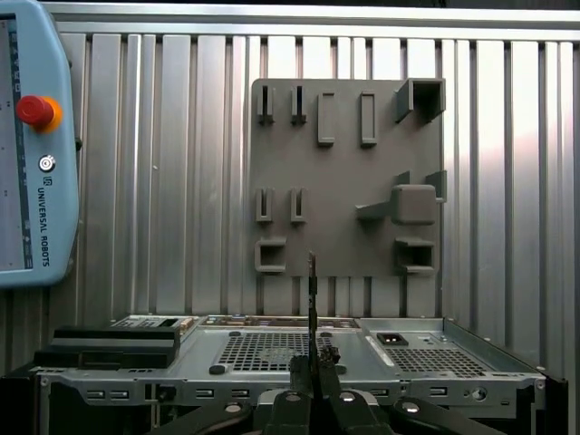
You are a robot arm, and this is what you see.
(1) If this photo were cut into a left photo and a right photo, which one, right or left, would the red button seen at x=34, y=111 mostly be missing from? Return JSON.
Solution: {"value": "right"}
(2) At the same distance, could all of the grey holder board seen at x=333, y=153 be captured in a frame sized to just contain the red button seen at x=34, y=111? Return JSON.
Solution: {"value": "no"}
(3) If a label said the red button seen at x=34, y=111 is longer than the grey holder board seen at x=333, y=153, would the label be inaccurate? Return JSON.
Solution: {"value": "yes"}
